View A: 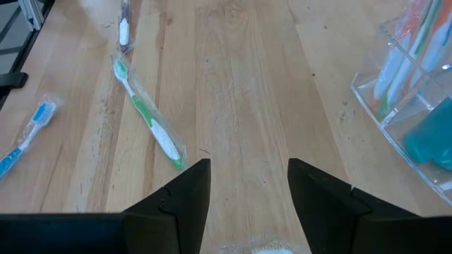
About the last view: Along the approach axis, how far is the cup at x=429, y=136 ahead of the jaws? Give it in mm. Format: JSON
{"value_mm": 73}
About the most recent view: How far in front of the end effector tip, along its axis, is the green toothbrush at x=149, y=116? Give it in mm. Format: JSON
{"value_mm": 157}
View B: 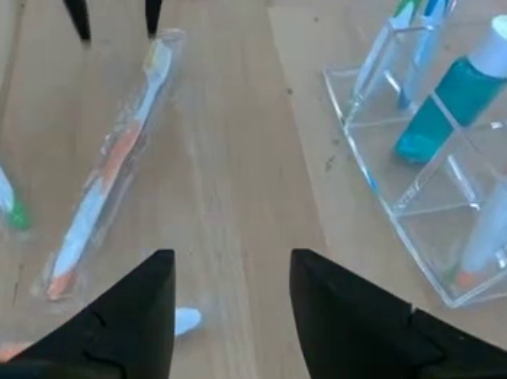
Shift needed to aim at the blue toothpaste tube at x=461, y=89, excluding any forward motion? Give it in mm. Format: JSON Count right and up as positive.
{"right_mm": 130, "up_mm": 19}
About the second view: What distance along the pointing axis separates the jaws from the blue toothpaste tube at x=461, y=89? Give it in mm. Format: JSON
{"value_mm": 146}
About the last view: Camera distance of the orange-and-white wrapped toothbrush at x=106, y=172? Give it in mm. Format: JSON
{"value_mm": 275}
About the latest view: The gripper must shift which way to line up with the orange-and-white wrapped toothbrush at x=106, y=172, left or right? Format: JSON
{"value": "left"}
